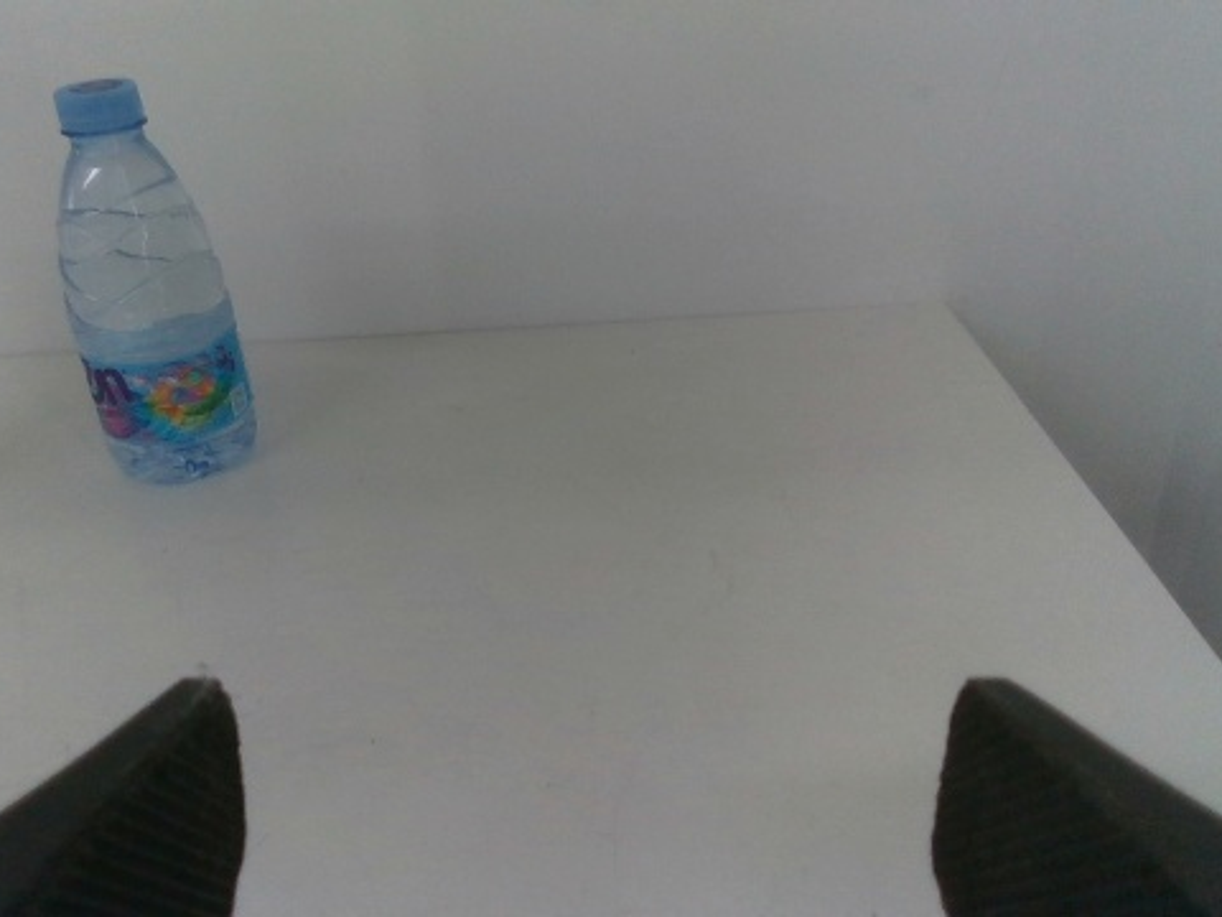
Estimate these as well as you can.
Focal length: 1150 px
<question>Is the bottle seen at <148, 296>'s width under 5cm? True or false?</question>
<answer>false</answer>
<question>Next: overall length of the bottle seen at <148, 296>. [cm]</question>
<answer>16.9</answer>
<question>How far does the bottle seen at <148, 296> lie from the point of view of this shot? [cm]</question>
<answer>47.6</answer>
